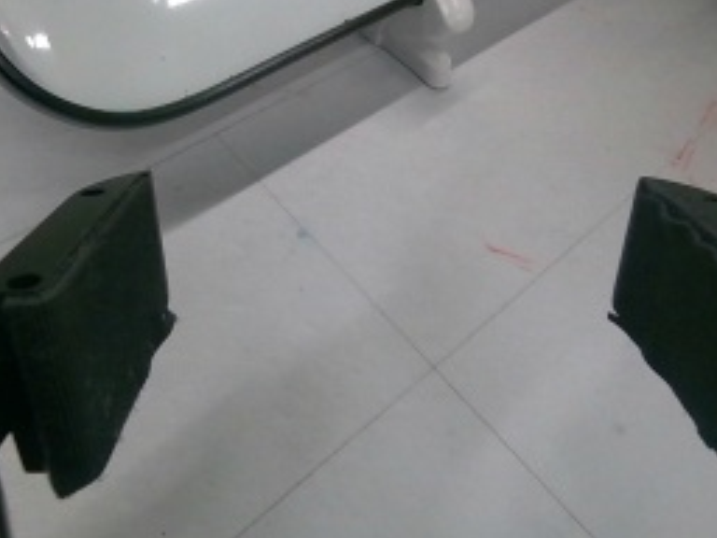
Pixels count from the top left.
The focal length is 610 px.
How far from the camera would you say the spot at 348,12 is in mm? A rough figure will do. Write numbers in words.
One hundred sixty-four millimetres.
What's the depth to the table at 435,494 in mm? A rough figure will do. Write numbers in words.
One hundred thirty-five millimetres.
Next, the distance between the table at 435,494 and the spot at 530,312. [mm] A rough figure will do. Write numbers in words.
Fifty-six millimetres.
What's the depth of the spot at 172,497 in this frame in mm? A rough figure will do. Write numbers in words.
One hundred twenty-seven millimetres.
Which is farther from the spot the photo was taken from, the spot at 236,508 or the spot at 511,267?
The spot at 511,267.
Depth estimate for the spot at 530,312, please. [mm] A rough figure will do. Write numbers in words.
One hundred sixty-three millimetres.
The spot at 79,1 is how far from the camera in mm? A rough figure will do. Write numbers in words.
One hundred thirty millimetres.
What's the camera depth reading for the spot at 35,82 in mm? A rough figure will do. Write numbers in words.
One hundred twenty-seven millimetres.
